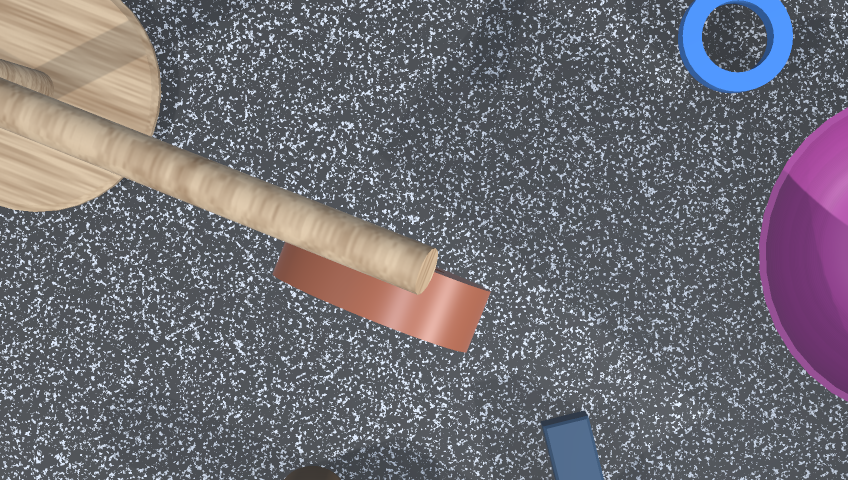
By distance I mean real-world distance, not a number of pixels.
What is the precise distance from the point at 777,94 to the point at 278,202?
0.450 m

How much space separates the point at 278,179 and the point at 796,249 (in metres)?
0.235

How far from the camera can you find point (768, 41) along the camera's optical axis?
100.2 cm

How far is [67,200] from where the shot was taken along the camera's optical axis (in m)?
0.993

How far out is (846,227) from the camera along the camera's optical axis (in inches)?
39.51

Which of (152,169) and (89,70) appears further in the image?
(89,70)

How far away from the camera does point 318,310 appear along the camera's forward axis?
1009 mm

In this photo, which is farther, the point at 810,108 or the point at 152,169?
the point at 810,108

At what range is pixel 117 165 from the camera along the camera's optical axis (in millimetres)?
622

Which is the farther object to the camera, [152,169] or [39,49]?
[39,49]

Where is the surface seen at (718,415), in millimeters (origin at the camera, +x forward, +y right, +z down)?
(1010, 134, 80)

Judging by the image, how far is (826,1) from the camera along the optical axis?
1.005m

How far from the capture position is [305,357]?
3.311 ft

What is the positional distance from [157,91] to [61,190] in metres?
0.062

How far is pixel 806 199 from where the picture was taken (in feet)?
3.259

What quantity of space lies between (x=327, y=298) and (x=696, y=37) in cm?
40.7

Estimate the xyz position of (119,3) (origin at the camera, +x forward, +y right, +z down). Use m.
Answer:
(0.993, -0.136, -0.106)

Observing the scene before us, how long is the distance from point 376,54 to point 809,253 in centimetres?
21.5

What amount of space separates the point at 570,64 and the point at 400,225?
10.6 cm

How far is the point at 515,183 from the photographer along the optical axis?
39.66 inches

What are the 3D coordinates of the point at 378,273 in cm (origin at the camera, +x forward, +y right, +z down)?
(59.9, -1.2, 0.9)
